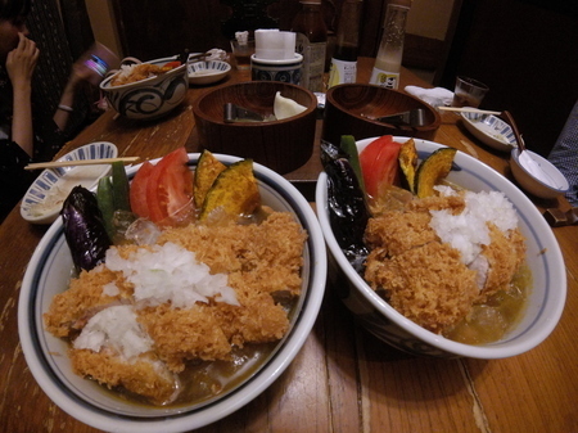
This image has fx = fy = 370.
- less depth (the fried pork cutlet near [183, 325] vs the chopstick near [78, 162]): the fried pork cutlet
- the fried pork cutlet near [183, 325] measured length: 16.2 cm
- viewer distance to the dark wooden bowl near [260, 135]: 37.7 cm
- camera range to the small white dish near [64, 181]: 42.2 cm
- the dark wooden bowl near [260, 135] longest dimension: 13.0 cm
